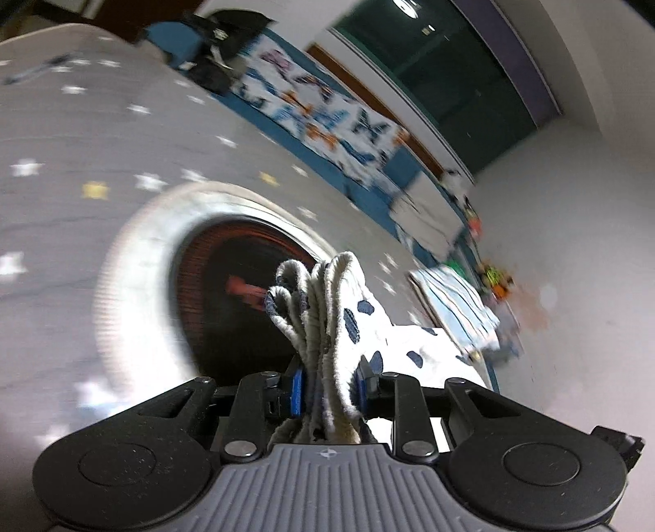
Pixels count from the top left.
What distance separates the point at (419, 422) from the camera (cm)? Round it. 7 centimeters.
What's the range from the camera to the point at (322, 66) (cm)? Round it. 159 centimeters.
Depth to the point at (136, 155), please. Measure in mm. 247 millimeters.
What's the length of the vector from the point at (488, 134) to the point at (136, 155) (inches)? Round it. 126 inches.
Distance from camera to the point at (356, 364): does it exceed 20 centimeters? No.
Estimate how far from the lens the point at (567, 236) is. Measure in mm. 1737 millimeters.
